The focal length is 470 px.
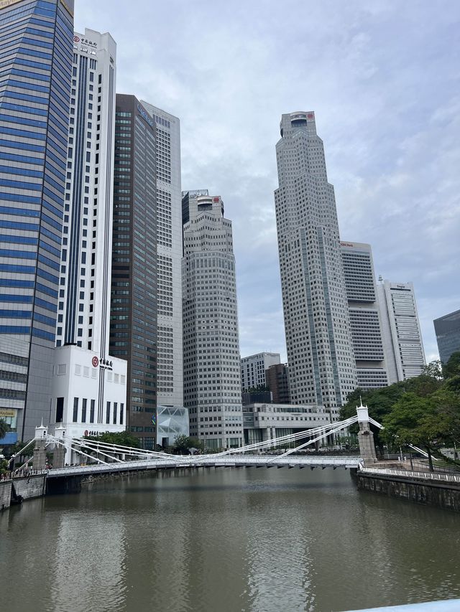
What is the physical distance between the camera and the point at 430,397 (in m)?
70.9

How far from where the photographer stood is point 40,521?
1972 inches

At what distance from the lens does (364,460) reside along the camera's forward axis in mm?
68000

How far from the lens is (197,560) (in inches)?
1291

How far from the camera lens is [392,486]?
181 feet

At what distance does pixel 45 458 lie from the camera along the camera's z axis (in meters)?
77.6

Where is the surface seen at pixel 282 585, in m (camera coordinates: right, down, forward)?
(3.02, 16.01, 26.62)

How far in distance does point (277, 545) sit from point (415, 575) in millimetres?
11843

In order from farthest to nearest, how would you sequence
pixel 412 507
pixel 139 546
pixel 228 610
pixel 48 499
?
pixel 48 499
pixel 412 507
pixel 139 546
pixel 228 610

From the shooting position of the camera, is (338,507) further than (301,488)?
No

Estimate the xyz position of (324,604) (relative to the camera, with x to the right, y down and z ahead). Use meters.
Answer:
(4.75, 15.02, 23.42)

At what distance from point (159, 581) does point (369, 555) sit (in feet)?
46.3

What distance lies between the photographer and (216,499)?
63156 millimetres

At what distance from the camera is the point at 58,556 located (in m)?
34.9

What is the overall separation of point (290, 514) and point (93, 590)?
2669cm

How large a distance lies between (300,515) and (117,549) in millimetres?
19665

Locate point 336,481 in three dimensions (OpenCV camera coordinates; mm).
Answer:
(18073, 29818, 78938)

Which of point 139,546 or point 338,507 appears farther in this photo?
point 338,507

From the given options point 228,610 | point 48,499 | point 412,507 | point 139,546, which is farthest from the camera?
point 48,499

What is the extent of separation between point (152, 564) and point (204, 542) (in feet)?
22.8

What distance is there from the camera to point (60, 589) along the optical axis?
27.4 m

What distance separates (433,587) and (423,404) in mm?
45203

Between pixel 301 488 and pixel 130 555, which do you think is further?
pixel 301 488
